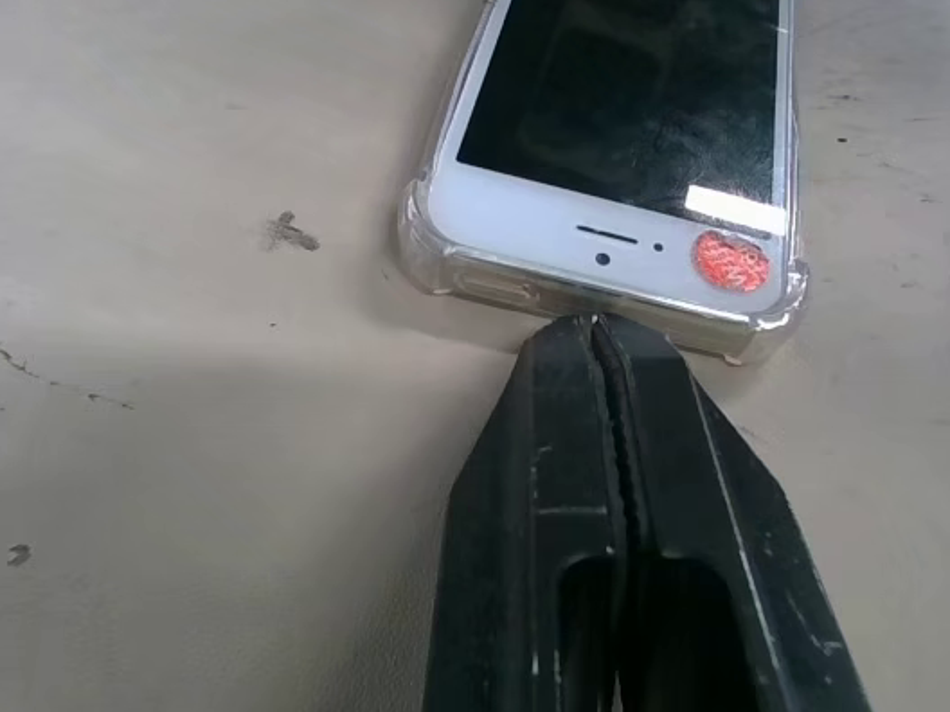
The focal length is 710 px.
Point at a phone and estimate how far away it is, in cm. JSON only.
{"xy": [616, 153], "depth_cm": 11.1}
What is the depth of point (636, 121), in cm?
11.5
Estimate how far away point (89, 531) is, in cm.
7.8
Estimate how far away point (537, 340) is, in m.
0.09
